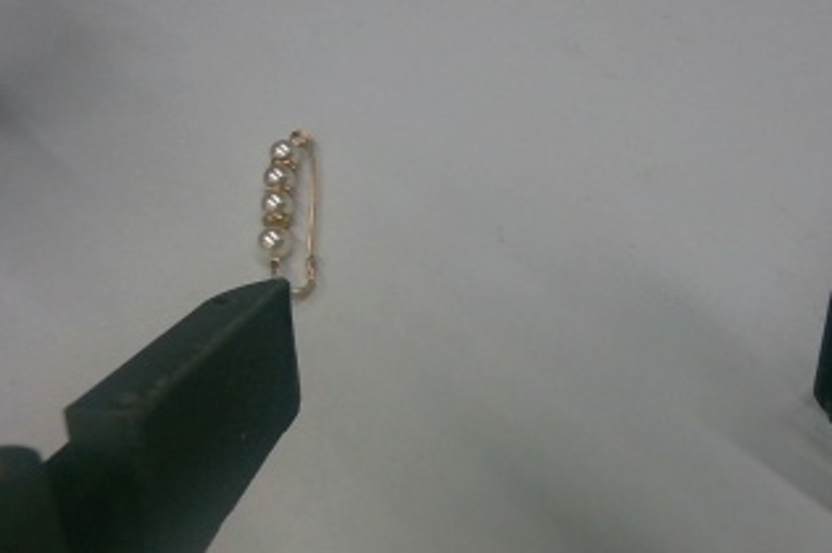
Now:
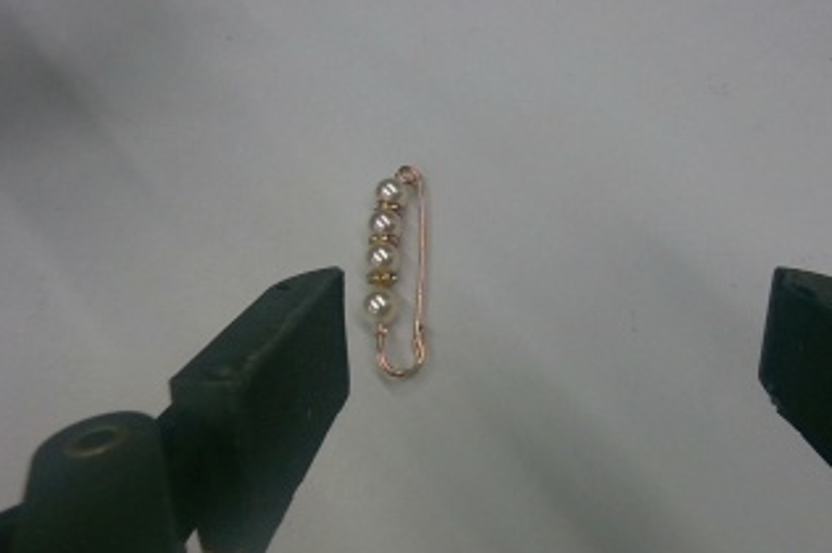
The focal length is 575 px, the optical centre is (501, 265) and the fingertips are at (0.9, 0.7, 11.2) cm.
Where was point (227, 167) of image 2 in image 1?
[142, 150]
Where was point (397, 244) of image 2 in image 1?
[291, 193]
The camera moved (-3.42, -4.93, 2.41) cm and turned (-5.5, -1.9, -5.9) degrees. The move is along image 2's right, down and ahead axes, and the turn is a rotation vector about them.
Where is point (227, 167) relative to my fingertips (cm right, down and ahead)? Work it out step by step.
Match in image 1: (142, 150)
Lens distortion: small
Corrected for the turn = (142, 150) rotated by (5.5, 1.9, 5.9) degrees = (175, 58)
Shift in y = 58 − 167 = -109 px
Pixels from centre = 58 − 265 = -207 px
Depth = (focal length × move down − pixels from centre × move ahead) / shift = (575 × (-4.93) − (-207) × 2.41) / (-109) = (-2834.75 − (-498.87)) / (-109) = -2335.88 / (-109) = 21.4 cm
Right of the camera = (x − centre x) × depth / focal length = (227 − 501) × 21.4 / 575 = -10.2 cm
Down from the camera = (y − centre y) × depth / focal length = (167 − 265) × 21.4 / 575 = -3.6 cm
From the fingertips = (right, down, depth) − fingertips = (-10.2, -3.6, 21.4) − (0.9, 0.7, 11.2) = (-11.1, -4.3, 10.2) cm
Between the fingers? no
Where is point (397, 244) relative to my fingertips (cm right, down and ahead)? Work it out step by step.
Match in image 1: (291, 193)
Lens distortion: small
Corrected for the turn = (291, 193) rotated by (5.5, 1.9, 5.9) degrees = (320, 117)
Shift in y = 117 − 244 = -127 px
Pixels from centre = 117 − 265 = -148 px
Depth = (focal length × move down − pixels from centre × move ahead) / shift = (575 × (-4.93) − (-148) × 2.41) / (-127) = (-2834.75 − (-356.68)) / (-127) = -2478.07 / (-127) = 19.5 cm
Right of the camera = (x − centre x) × depth / focal length = (397 − 501) × 19.5 / 575 = -3.5 cm
Down from the camera = (y − centre y) × depth / focal length = (244 − 265) × 19.5 / 575 = -0.7 cm
From the fingertips = (right, down, depth) − fingertips = (-3.5, -0.7, 19.5) − (0.9, 0.7, 11.2) = (-4.4, -1.4, 8.3) cm
Between the fingers? no
